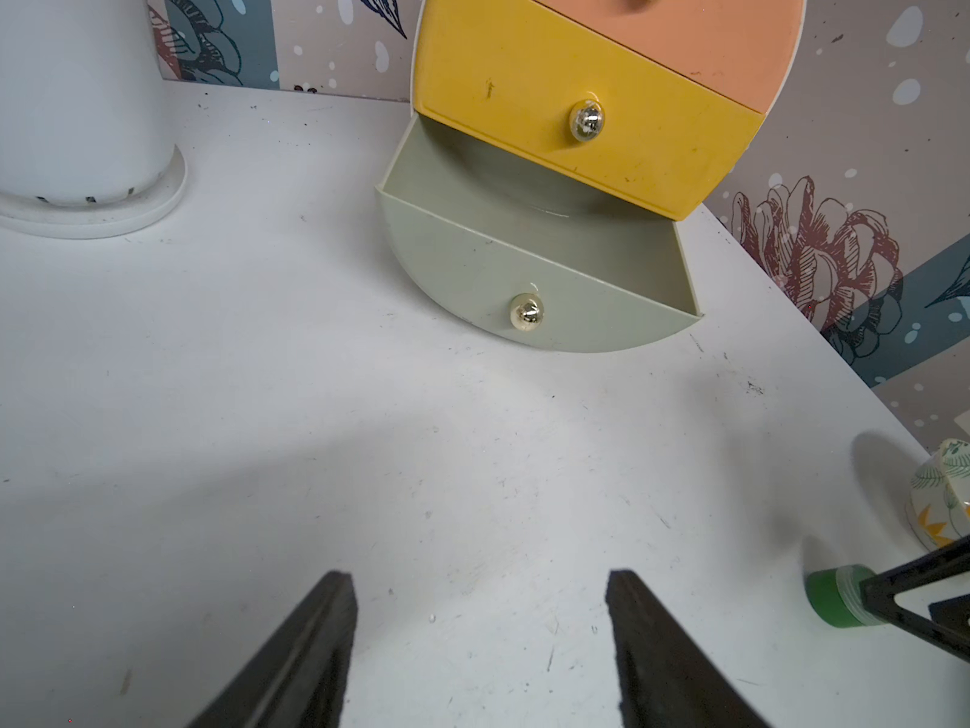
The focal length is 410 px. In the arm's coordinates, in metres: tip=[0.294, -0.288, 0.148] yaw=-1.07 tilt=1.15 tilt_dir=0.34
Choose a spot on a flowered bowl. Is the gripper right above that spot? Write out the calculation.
Flowered bowl: at (949, 517)
Where the gripper would land: (390, 640)
Offset right in the picture: about 0.427 m
Offset up in the picture: about 0.083 m
Picture right, in the arm's axes = (cos(yaw), sin(yaw)) = (cos(-1.07), sin(-1.07)) = (0.480, -0.877)
Picture up, in the arm's axes = (-sin(yaw), cos(yaw)) = (0.877, 0.480)
Move = offset right * picture right + offset up * picture up = 0.427 * (0.480, -0.877) + 0.083 * (0.877, 0.480) = (0.278, -0.335) m
New position = tip + move = (0.294, -0.288) + (0.278, -0.335) = (0.572, -0.623) m
Distance to move = sqrt(0.278^2 + (-0.335)^2) = 0.435 m
Lined up (within 0.02 m)? 0.435 >= 0.02, so no
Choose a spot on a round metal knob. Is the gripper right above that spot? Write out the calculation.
Round metal knob: at (585, 119)
Where the gripper would land: (390, 640)
Offset right in the picture: about 0.067 m
Offset up in the picture: about 0.254 m
Picture right, in the arm's axes = (cos(yaw), sin(yaw)) = (cos(-1.07), sin(-1.07)) = (0.480, -0.877)
Picture up, in the arm's axes = (-sin(yaw), cos(yaw)) = (0.877, 0.480)
Move = offset right * picture right + offset up * picture up = 0.067 * (0.480, -0.877) + 0.254 * (0.877, 0.480) = (0.255, 0.063) m
New position = tip + move = (0.294, -0.288) + (0.255, 0.063) = (0.549, -0.225) m
Distance to move = sqrt(0.255^2 + 0.063^2) = 0.263 m
Lined up (within 0.02 m)? 0.263 >= 0.02, so no
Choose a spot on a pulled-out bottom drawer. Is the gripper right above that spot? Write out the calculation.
Pulled-out bottom drawer: at (610, 292)
Where the gripper would land: (390, 640)
Offset right in the picture: about 0.100 m
Offset up in the picture: about 0.169 m
Picture right, in the arm's axes = (cos(yaw), sin(yaw)) = (cos(-1.07), sin(-1.07)) = (0.480, -0.877)
Picture up, in the arm's axes = (-sin(yaw), cos(yaw)) = (0.877, 0.480)
Move = offset right * picture right + offset up * picture up = 0.100 * (0.480, -0.877) + 0.169 * (0.877, 0.480) = (0.196, -0.007) m
New position = tip + move = (0.294, -0.288) + (0.196, -0.007) = (0.490, -0.295) m
Distance to move = sqrt(0.196^2 + (-0.007)^2) = 0.196 m
Lined up (within 0.02 m)? 0.196 >= 0.02, so no
